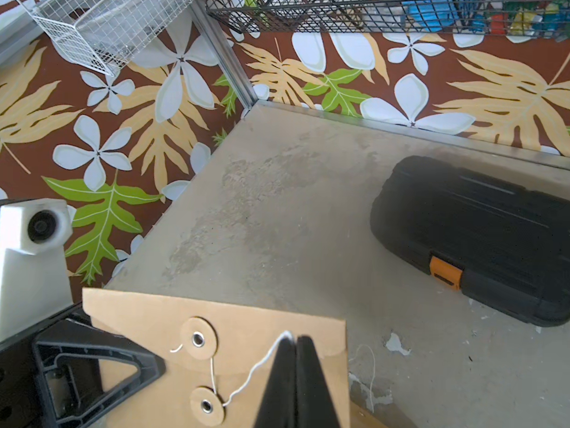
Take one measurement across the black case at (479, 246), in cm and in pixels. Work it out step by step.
True size ≈ 14.6 cm
Edge pixels: (461, 290), (507, 182)
Size in the image = √((507 − 461)² + (290 − 182)²) = 117 px
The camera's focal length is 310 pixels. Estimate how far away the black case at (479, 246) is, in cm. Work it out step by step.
Depth = focal length × true size / size in the image = 310 × 14.6 / 117 = 38.7 cm
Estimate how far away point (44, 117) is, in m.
0.576
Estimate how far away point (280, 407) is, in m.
0.068
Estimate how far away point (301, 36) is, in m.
0.638
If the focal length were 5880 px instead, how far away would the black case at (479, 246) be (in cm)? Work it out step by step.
Depth = focal length × true size / size in the image = 5880 × 14.6 / 117 = 733.7 cm
